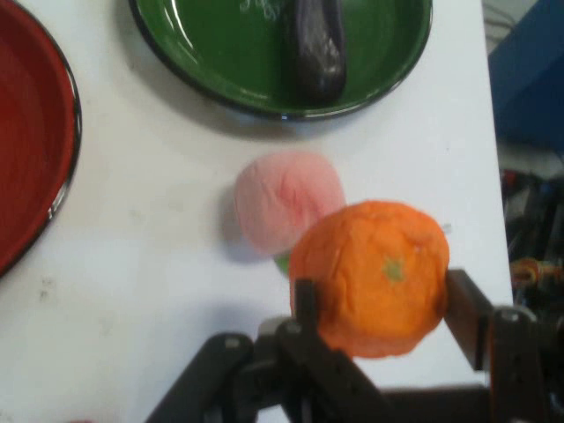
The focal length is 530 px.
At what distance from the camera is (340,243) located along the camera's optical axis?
0.573ft

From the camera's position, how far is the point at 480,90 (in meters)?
0.430

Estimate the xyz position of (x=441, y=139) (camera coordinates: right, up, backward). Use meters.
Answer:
(0.121, 0.055, -0.409)

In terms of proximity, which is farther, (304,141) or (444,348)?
(304,141)

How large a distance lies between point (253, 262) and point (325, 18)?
175 millimetres

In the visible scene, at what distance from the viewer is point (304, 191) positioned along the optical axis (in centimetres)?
31.0

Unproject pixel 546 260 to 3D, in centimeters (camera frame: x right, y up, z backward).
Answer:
(34.3, -6.4, -69.9)

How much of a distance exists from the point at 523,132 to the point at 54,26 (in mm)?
937

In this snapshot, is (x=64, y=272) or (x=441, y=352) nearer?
(x=64, y=272)

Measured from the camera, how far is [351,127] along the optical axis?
0.398 metres

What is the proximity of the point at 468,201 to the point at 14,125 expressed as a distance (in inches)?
12.47

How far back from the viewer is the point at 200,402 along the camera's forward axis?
0.108m

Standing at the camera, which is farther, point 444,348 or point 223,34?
point 223,34

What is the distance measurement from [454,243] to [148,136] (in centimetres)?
22.8

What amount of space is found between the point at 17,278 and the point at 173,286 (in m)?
0.092

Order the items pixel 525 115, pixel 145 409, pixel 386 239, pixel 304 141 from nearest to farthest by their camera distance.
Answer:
1. pixel 386 239
2. pixel 145 409
3. pixel 304 141
4. pixel 525 115

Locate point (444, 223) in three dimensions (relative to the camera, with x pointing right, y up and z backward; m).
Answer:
(0.117, -0.009, -0.387)

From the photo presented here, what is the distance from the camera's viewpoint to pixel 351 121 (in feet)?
1.312

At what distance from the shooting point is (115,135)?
362 millimetres

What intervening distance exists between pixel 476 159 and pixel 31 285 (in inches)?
12.66

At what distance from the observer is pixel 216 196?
36.2cm

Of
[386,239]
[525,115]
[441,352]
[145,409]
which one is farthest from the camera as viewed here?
[525,115]

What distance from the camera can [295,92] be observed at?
38.5 cm
